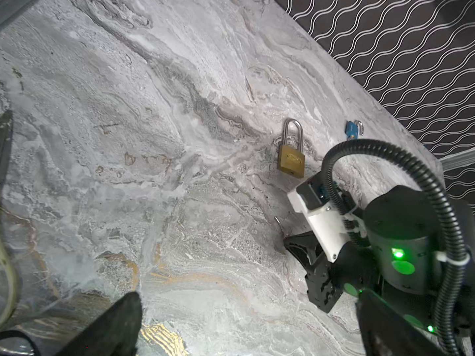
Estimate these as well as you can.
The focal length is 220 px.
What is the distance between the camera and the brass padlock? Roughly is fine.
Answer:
41 centimeters
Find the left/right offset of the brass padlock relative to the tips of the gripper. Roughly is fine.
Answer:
right: 8 centimeters
